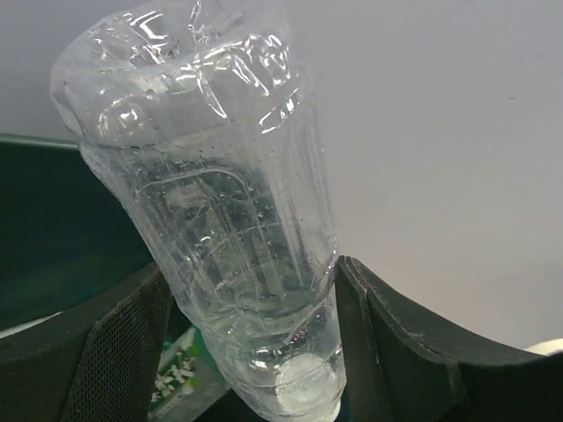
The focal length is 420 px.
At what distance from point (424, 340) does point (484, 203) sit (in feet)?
1.854

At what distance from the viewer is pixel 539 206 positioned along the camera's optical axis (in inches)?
23.53

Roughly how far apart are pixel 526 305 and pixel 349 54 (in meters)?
0.615

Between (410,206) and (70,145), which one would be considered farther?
(410,206)

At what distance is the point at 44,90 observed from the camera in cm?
41.5

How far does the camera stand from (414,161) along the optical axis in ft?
1.704

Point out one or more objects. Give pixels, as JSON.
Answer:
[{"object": "bottle", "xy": [219, 199]}]

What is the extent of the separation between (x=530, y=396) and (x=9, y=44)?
474 millimetres

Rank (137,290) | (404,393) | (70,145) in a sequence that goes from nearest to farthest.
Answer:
(404,393)
(137,290)
(70,145)

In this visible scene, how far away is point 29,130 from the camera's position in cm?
44.0

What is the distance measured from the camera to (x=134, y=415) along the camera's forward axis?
0.349 feet

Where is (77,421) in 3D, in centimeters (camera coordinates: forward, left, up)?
(7.6, 3.7, -3.9)

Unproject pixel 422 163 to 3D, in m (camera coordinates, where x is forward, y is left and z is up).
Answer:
(0.524, -0.174, 0.059)

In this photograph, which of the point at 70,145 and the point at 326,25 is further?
the point at 326,25

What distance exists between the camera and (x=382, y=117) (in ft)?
1.557

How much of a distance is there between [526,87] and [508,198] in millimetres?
169

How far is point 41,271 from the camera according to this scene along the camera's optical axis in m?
0.416

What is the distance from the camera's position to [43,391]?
65mm
